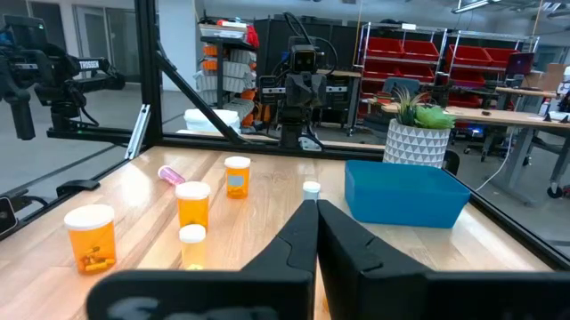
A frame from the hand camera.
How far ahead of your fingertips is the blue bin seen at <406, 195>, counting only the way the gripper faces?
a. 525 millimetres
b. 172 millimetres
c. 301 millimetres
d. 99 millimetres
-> c
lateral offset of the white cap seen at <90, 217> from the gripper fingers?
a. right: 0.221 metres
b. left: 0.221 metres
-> b
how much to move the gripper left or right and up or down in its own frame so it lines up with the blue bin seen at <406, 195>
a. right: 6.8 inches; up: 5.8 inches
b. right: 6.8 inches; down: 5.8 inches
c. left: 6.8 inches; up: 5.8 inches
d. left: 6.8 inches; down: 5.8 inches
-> b
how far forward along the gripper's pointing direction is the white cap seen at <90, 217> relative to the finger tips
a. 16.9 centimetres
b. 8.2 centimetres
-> a
